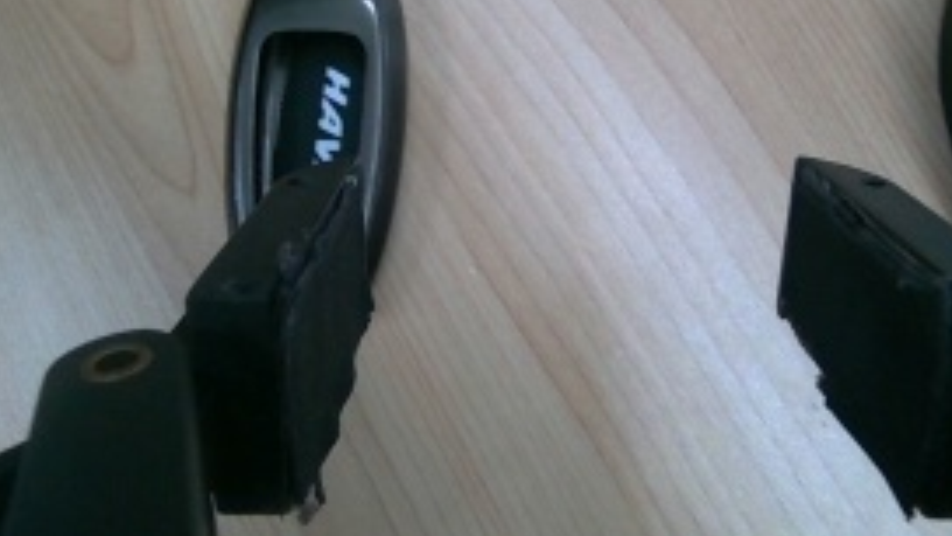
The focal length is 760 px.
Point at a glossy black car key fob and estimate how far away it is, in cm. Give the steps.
Location: (316, 110)
Endpoints: (246, 26), (404, 35)
Apparent size = √((404 − 246)² + (35 − 26)²) = 158 px
True size ≈ 3.7 cm
Depth = focal length × true size / apparent size = 760 × 3.7 / 158 = 17.8 cm
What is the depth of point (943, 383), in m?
0.07
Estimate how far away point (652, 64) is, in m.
0.19
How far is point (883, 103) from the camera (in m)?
0.19
